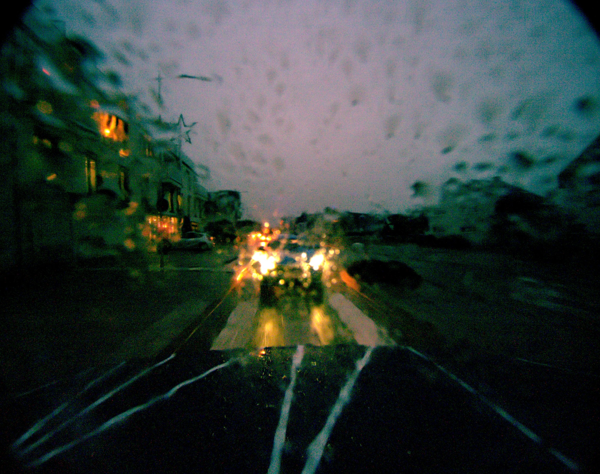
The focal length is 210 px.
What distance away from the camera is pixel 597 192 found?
19066 millimetres

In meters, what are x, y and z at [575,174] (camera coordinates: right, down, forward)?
(26.28, -5.90, 20.20)

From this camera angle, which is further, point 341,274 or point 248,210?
point 248,210

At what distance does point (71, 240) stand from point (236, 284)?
31.6 feet

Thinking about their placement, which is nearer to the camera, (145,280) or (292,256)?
(292,256)

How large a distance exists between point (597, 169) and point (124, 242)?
39.3 meters

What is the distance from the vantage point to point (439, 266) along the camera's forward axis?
31.8 feet

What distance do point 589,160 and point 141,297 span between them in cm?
3472

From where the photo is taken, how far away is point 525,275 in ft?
24.0

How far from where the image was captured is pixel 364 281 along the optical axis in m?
6.63

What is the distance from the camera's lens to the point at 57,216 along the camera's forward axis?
9.66 meters

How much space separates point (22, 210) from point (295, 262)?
11001 mm

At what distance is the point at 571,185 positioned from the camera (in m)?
20.4

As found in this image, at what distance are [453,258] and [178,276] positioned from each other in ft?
45.0

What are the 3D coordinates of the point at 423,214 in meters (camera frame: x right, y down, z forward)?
(31.30, -5.76, 53.71)

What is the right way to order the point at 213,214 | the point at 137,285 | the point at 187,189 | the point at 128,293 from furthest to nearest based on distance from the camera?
the point at 213,214, the point at 187,189, the point at 137,285, the point at 128,293

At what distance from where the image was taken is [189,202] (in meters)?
27.1

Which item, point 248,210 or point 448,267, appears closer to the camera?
point 448,267

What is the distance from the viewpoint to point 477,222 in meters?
28.5

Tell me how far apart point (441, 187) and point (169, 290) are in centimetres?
3865

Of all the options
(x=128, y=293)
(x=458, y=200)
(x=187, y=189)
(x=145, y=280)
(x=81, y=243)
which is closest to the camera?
(x=128, y=293)

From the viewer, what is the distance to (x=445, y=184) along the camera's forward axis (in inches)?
1283

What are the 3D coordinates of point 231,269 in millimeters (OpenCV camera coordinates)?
(-3015, 1435, 9385)
